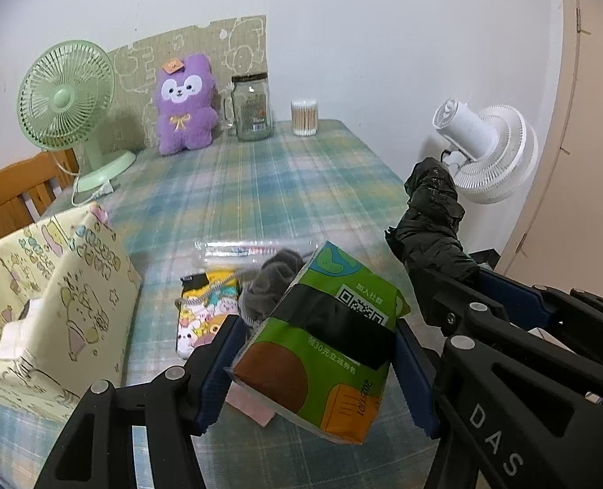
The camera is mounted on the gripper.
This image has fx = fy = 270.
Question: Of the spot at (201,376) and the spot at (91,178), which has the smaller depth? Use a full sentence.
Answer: Between the spot at (201,376) and the spot at (91,178), the lens is nearest to the spot at (201,376).

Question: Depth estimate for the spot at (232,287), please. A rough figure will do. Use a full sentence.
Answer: Looking through the camera, the spot at (232,287) is about 20 cm away.

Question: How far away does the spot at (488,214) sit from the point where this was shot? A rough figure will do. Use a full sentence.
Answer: The camera is separated from the spot at (488,214) by 97 cm.

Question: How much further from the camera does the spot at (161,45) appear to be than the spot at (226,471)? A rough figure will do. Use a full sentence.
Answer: The extra depth of the spot at (161,45) over the spot at (226,471) is 32 cm.

